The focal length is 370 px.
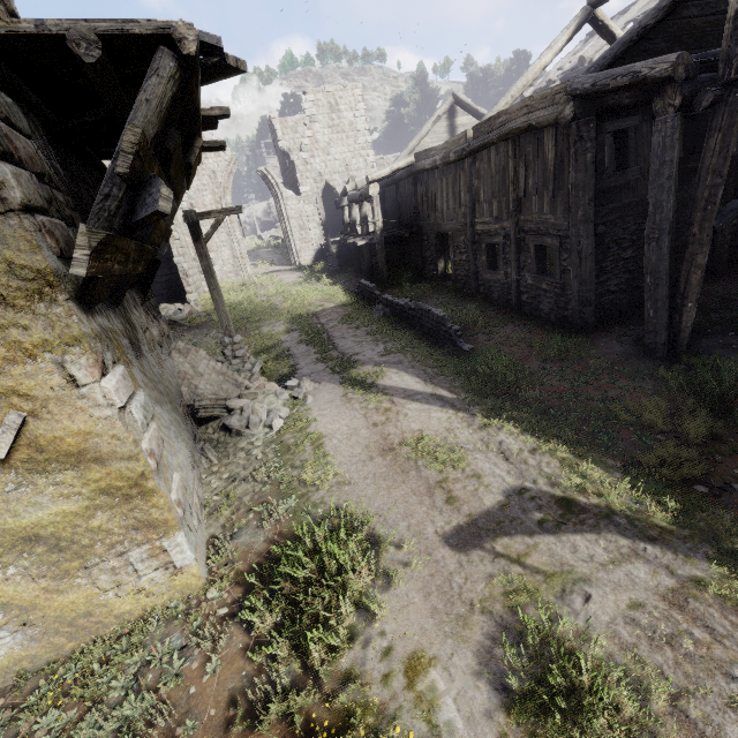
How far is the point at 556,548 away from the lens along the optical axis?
4.43m

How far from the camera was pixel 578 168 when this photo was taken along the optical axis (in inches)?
348

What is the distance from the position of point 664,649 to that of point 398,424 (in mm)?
4769

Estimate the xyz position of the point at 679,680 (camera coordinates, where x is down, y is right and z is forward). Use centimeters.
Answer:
(265, 264, 314)

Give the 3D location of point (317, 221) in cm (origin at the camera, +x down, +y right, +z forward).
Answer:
(-1089, -380, 2734)

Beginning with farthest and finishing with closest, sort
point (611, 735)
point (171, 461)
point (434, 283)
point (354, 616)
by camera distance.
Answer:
point (434, 283), point (171, 461), point (354, 616), point (611, 735)

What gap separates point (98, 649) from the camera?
4.34m

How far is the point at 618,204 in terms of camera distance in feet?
31.2

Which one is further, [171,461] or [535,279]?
[535,279]

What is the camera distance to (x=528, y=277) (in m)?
11.4

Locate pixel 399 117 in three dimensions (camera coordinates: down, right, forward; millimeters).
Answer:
(-39624, 4806, 58031)

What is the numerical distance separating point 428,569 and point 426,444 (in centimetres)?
243

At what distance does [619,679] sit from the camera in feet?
10.6

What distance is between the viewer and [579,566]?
417 cm

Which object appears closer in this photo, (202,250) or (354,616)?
(354,616)

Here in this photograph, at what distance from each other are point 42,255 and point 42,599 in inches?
149

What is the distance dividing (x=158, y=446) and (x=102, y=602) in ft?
6.22

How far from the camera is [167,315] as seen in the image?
1922cm

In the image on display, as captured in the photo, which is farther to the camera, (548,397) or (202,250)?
(202,250)

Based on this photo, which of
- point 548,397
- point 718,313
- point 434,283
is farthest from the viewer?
point 434,283

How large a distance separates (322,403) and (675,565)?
21.4 ft

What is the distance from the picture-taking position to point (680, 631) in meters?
3.44

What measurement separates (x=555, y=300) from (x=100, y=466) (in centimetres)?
1109
